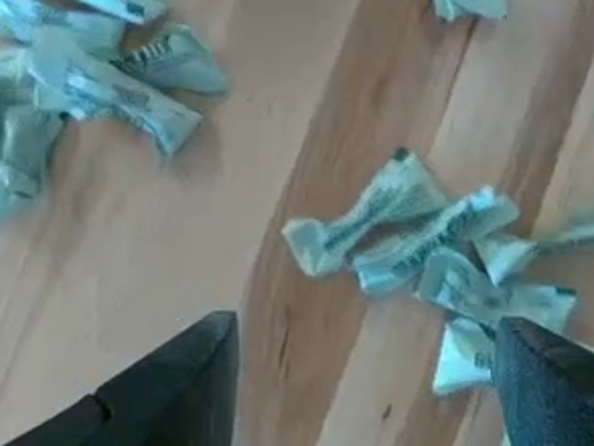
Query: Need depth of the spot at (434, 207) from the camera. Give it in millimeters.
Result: 230
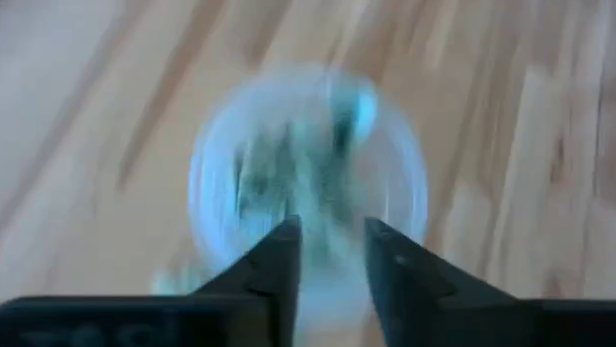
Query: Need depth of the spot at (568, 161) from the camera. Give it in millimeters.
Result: 303
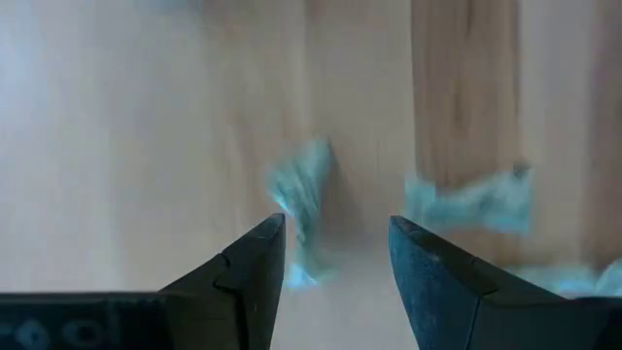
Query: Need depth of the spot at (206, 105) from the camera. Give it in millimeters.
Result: 137
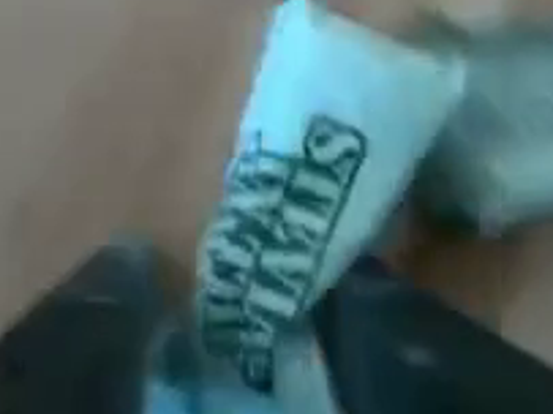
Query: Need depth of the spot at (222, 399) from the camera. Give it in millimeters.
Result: 92
